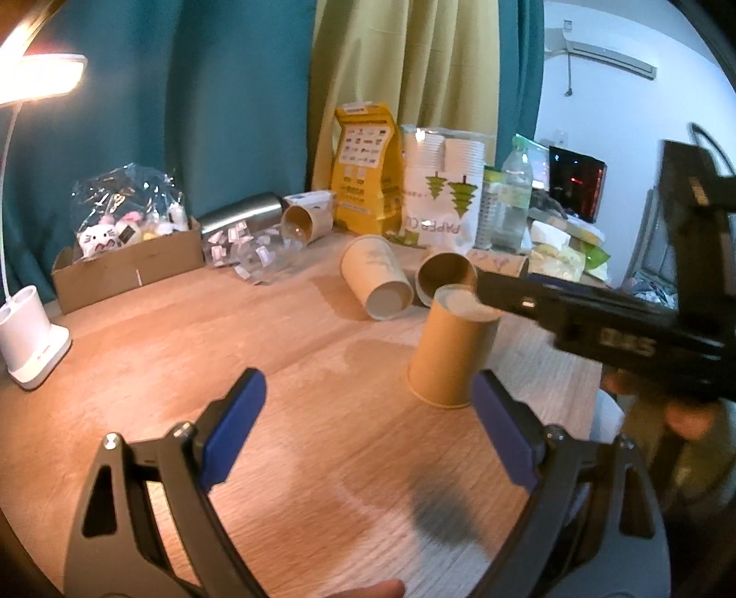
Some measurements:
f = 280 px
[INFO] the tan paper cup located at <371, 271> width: 5.7 cm.
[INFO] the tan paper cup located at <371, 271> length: 10.1 cm.
